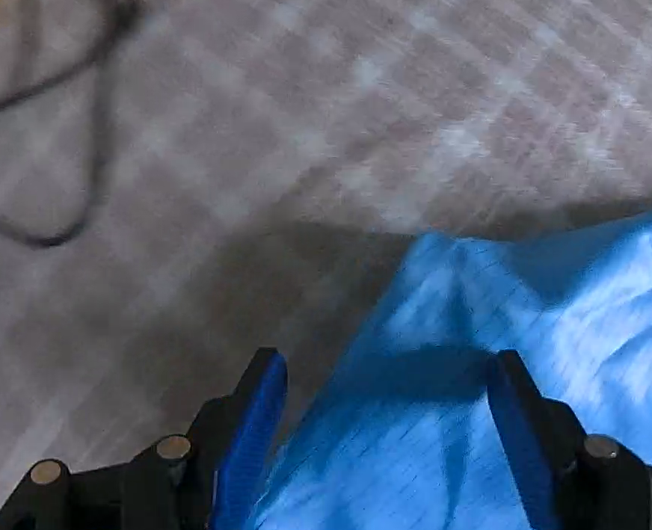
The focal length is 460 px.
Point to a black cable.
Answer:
[40,39]

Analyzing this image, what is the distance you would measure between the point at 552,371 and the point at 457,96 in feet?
0.38

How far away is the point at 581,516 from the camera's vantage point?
0.06 meters

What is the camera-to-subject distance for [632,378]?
132 mm

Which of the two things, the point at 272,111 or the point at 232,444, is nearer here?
the point at 232,444

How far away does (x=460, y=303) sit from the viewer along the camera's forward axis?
0.450ft

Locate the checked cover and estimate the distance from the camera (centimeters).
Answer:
(384,39), 18.0 centimeters

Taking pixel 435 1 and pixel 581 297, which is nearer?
pixel 581 297

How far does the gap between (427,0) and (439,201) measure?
3.98 inches

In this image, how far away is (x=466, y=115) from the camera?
0.566ft

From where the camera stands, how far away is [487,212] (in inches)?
6.39

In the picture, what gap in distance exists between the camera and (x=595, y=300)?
0.13 meters

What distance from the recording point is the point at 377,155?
0.17m

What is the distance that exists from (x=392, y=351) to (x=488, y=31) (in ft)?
0.49

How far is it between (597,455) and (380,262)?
10.2cm

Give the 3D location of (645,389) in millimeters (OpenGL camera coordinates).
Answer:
(112, -47, -131)

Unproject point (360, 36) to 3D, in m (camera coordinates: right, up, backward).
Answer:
(0.013, 0.098, -0.180)

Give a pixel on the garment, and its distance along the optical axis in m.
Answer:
(645, 338), 0.135 m

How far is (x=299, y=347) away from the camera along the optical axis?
0.507ft

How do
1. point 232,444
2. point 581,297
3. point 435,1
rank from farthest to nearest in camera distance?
point 435,1 → point 581,297 → point 232,444
